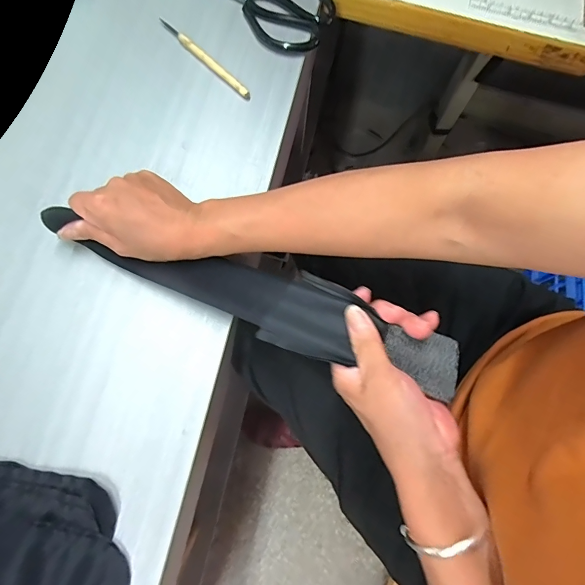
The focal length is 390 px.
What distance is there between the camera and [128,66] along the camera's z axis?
44.3 cm

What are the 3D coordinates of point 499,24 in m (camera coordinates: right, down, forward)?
(0.250, -0.323, 0.468)

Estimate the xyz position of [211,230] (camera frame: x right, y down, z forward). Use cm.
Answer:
(-6.9, -5.3, 32.9)

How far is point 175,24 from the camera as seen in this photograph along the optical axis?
17.91 inches

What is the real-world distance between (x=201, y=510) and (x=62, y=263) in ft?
1.971

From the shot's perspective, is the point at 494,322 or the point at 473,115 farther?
the point at 473,115

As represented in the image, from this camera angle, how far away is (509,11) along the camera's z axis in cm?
47.0

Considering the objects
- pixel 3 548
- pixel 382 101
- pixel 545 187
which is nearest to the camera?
pixel 545 187

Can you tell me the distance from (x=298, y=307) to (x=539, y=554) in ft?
0.716

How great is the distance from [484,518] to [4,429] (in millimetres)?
387

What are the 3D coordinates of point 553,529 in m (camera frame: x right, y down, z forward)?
(0.149, 0.135, 0.220)

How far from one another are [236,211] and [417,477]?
0.803 feet

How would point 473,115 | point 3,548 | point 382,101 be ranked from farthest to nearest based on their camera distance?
point 382,101, point 473,115, point 3,548

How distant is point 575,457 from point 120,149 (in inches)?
18.47

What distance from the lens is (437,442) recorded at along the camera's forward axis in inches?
10.64

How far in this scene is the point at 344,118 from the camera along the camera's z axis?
133.5 cm

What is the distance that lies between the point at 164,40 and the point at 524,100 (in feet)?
3.038

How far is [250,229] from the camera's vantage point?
0.323 meters

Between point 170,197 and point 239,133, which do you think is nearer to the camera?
point 170,197

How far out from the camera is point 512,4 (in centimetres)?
47.8

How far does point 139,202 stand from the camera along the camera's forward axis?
0.327 meters

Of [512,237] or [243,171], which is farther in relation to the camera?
[243,171]

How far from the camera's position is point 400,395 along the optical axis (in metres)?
0.271
